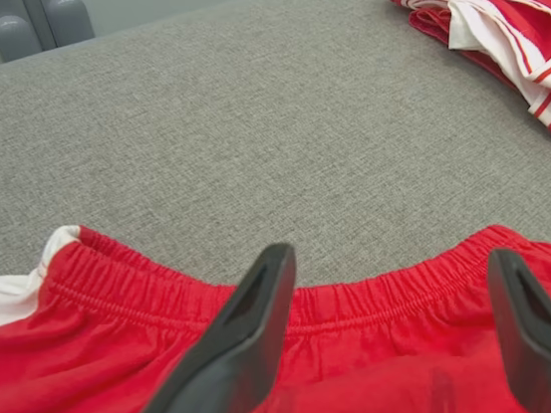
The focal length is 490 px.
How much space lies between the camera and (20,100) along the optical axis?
237 mm

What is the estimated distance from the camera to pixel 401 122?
0.782 ft

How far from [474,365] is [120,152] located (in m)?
0.163

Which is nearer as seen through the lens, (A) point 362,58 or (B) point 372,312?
(B) point 372,312

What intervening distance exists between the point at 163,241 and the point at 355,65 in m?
0.143

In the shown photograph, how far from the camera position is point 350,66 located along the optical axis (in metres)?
0.264

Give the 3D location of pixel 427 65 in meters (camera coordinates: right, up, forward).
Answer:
(0.086, 0.081, 0.269)

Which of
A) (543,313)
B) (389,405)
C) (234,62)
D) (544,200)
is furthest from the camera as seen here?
(234,62)

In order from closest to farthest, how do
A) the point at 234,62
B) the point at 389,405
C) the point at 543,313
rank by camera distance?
1. the point at 543,313
2. the point at 389,405
3. the point at 234,62

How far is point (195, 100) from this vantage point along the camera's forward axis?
24.1 centimetres

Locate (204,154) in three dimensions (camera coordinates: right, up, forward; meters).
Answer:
(-0.029, 0.022, 0.219)

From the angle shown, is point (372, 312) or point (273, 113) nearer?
point (372, 312)

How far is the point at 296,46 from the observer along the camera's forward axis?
0.272m

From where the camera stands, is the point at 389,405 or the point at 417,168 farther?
the point at 417,168

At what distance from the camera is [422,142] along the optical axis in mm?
230

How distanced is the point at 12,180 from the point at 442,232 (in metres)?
0.171

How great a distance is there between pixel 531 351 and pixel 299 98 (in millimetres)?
190

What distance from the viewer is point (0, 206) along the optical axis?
0.199 meters

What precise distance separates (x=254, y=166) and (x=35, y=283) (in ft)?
0.299

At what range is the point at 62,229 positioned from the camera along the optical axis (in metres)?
0.173

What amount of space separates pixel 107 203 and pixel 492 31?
20.8 cm

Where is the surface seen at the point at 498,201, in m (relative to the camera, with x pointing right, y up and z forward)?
(0.103, 0.003, 0.210)

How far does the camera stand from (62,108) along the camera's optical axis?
234 mm
